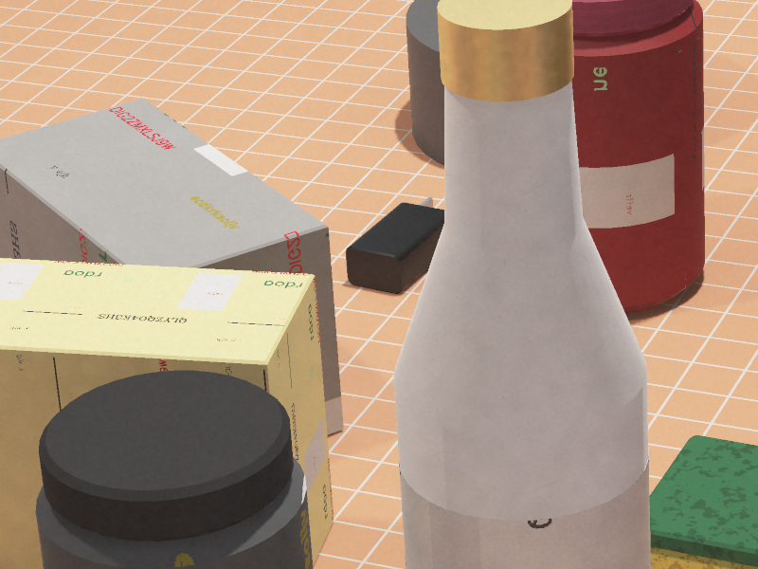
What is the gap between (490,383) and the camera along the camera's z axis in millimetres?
643

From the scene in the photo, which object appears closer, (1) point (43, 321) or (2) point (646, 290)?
(1) point (43, 321)

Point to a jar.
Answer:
(172, 478)

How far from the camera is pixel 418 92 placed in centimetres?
110.6

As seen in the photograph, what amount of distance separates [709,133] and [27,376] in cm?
39.3

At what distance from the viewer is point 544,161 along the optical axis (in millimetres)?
630

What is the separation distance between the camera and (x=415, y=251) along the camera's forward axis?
101.0 cm

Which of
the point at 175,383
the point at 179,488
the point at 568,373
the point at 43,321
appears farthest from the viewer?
the point at 43,321

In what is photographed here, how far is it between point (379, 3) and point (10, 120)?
187 mm

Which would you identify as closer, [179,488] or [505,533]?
[505,533]

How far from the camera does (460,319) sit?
64.4cm

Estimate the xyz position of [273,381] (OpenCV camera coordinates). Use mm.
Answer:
(-30, 27, 796)

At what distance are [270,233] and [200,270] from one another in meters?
0.050

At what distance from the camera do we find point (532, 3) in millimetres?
627

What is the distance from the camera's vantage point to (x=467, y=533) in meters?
0.660

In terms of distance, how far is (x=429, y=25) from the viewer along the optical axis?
3.627ft

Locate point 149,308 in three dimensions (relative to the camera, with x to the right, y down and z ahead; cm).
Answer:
(-6.7, 0.7, 82.2)

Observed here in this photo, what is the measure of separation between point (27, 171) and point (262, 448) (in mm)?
251
